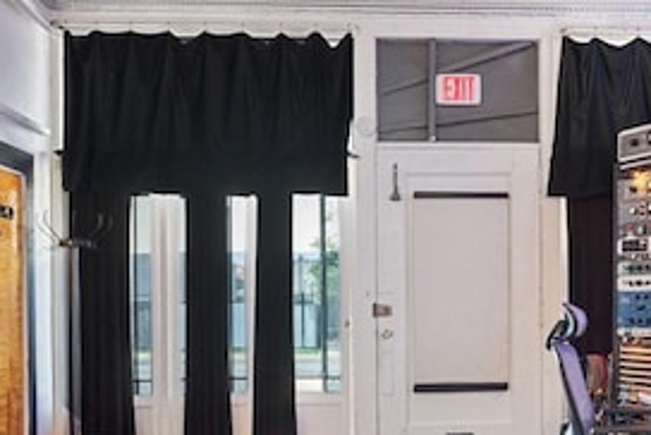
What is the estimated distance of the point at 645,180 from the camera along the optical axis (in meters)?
3.46

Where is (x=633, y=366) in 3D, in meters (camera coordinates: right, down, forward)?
(1.63, 0.79, 3.33)

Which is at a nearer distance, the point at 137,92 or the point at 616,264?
the point at 616,264

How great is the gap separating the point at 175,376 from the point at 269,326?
2.20 feet

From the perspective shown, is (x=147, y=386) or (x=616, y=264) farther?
(x=147, y=386)

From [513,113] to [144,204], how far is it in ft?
7.60

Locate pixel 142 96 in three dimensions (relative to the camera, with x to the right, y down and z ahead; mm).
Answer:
(-1031, -671, 4375)

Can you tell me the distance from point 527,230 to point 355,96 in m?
1.32

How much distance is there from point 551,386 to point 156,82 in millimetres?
2969

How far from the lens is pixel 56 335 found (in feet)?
14.0

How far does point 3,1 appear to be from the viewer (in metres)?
4.04

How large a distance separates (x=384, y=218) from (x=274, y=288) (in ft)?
2.56

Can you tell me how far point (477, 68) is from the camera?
169 inches

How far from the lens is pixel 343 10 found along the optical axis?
4.37 m

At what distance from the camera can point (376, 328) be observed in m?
4.08

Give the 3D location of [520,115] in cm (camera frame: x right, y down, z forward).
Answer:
(122, -62, 421)

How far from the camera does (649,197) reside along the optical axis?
3.41 m

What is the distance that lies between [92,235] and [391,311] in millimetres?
1817

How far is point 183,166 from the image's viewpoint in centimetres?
429

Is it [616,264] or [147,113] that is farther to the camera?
[147,113]

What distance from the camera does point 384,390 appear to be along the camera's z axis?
158 inches
